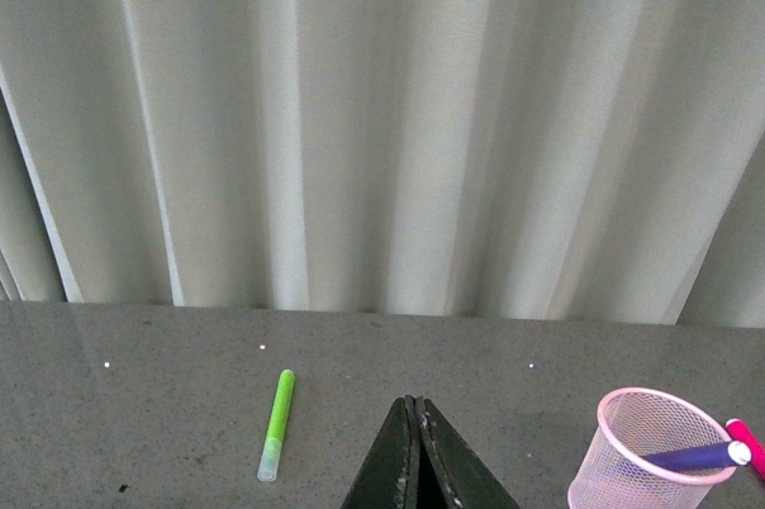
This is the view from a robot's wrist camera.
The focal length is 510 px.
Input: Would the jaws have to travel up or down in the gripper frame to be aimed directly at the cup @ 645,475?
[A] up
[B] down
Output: B
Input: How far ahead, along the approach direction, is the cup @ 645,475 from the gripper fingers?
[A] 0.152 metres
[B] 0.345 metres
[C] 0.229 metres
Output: A
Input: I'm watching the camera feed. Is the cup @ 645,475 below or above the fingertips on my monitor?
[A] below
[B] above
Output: A
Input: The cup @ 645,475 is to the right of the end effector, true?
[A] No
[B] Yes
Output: B
